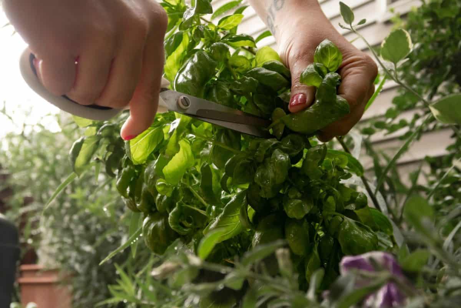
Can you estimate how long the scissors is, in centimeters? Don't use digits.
Nineteen centimetres
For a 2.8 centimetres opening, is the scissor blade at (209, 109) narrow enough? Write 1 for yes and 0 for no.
1
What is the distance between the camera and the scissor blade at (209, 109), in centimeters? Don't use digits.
Forty-nine centimetres
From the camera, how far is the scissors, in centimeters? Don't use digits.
Fifty centimetres
